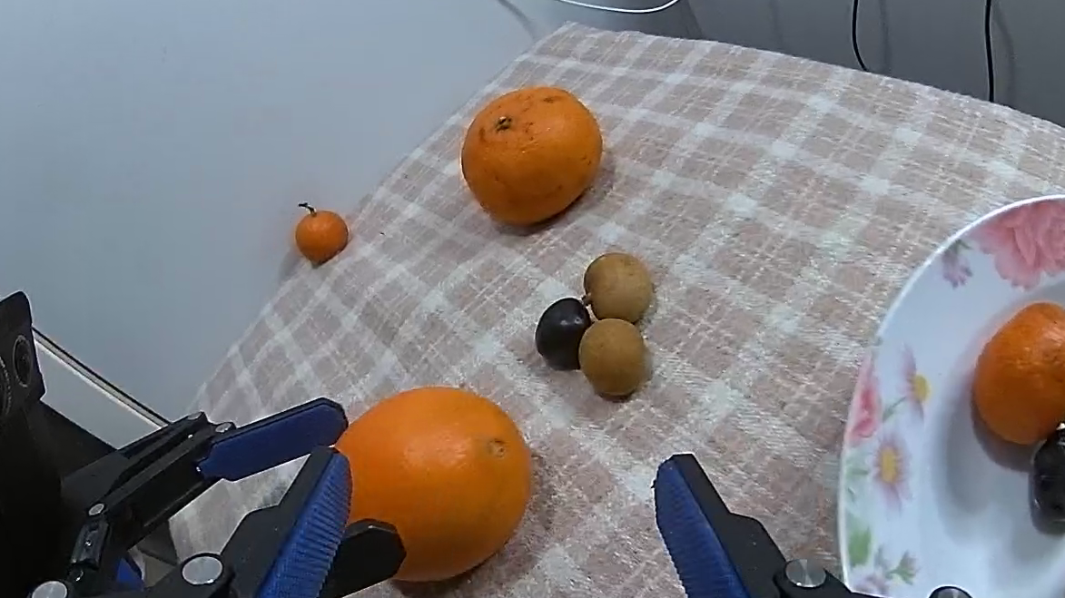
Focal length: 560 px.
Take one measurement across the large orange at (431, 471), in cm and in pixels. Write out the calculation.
Physical span ≈ 6.1 cm
Edges: (381, 402), (491, 554)
Apparent span = √((491 - 381)² + (554 - 402)²) = 188 px
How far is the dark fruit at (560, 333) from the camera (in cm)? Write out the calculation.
Physical span ≈ 2.8 cm
Edges: (551, 365), (572, 297)
Apparent span = √((572 - 551)² + (365 - 297)²) = 71 px
Distance from the camera = focal length × physical span / apparent span = 560 × 2.8 / 71 = 22.1 cm
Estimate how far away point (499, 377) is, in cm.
23.2
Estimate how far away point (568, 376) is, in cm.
21.7
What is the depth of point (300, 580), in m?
0.083
